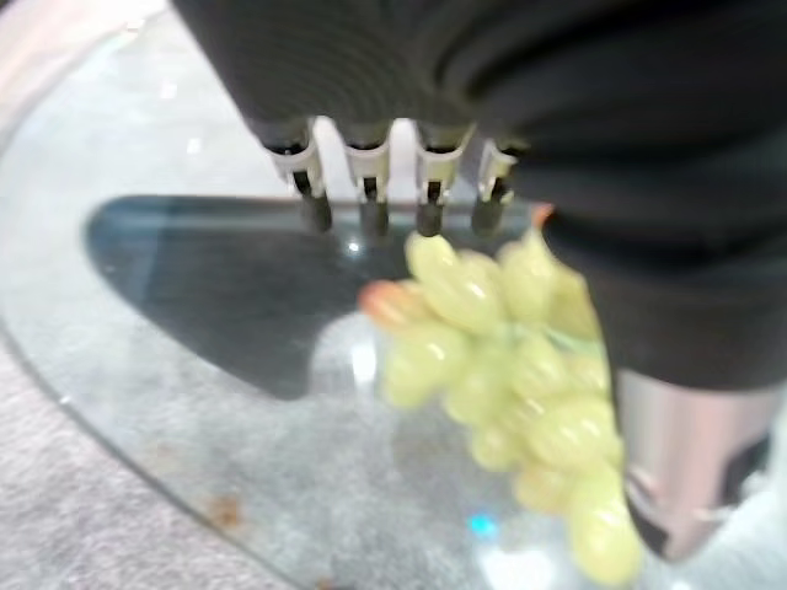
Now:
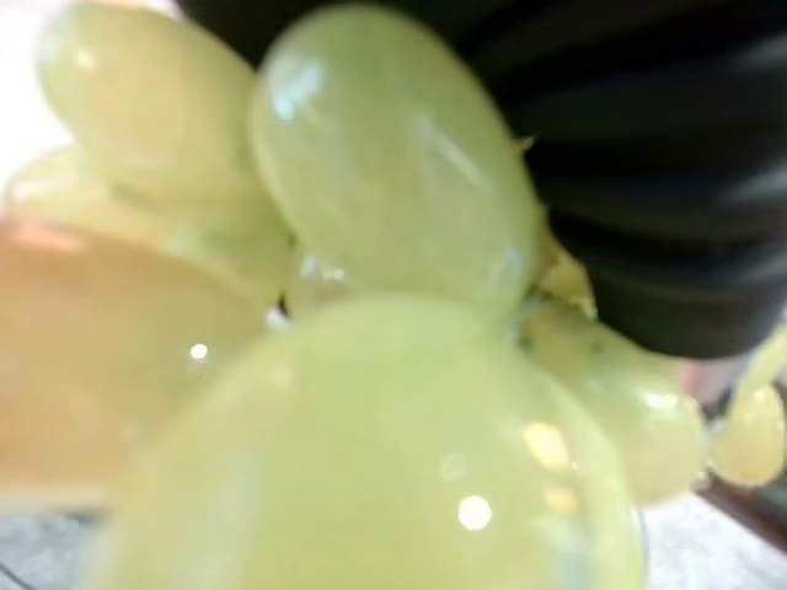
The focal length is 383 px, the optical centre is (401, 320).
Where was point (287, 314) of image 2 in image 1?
moved
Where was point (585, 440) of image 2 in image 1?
moved
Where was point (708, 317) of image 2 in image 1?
on the gripper
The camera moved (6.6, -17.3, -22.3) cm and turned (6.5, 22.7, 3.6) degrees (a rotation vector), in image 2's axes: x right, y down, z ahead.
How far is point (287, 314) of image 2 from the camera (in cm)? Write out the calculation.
Match in image 1: it moved, so can't triangulate
Estimated depth ≈ 6.9 cm
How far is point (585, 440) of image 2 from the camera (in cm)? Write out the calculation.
Match in image 1: it moved, so can't triangulate
Estimated depth ≈ 6.4 cm
